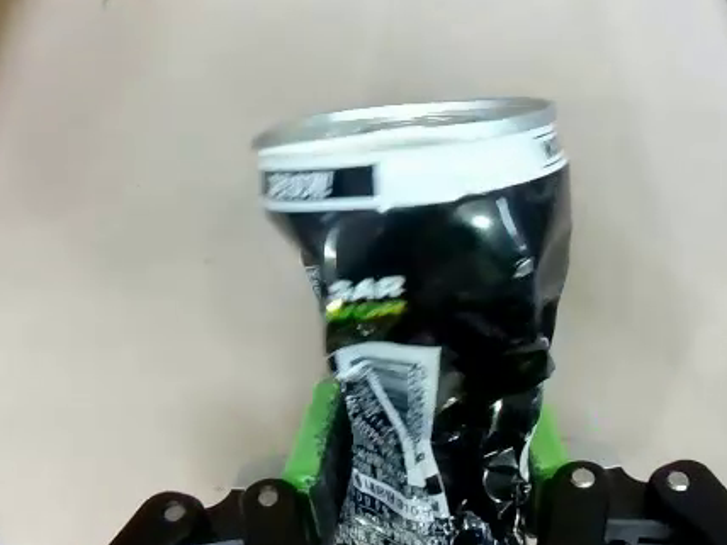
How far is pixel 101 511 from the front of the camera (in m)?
0.184

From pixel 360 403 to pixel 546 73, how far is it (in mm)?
85

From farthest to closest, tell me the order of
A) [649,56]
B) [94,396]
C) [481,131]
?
[94,396] → [649,56] → [481,131]

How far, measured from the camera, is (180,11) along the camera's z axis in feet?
0.429

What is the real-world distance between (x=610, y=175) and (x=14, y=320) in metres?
0.168

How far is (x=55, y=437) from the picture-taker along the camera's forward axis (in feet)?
0.569

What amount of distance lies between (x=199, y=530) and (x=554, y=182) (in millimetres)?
84

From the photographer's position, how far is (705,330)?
155 mm

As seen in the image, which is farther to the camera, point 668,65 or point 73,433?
point 73,433

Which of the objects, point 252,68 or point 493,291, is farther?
point 252,68

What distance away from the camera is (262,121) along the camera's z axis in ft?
0.458

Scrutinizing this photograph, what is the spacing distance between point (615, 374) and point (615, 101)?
0.073 metres

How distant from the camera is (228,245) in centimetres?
15.1

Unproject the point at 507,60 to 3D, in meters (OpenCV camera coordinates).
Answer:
(0.033, -0.048, 0.133)

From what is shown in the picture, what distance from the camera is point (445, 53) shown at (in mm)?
133

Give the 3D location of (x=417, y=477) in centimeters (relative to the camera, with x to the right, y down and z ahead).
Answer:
(1.0, 3.8, 10.9)

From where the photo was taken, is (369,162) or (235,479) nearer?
(369,162)

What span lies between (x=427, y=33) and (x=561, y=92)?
3.4cm

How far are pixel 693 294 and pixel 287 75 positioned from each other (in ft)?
0.395

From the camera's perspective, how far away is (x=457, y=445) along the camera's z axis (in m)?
0.108

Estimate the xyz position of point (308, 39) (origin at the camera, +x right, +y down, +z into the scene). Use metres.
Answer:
(-0.012, -0.053, 0.133)

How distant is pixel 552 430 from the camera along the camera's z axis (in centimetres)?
11.9

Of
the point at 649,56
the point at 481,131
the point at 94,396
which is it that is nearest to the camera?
the point at 481,131
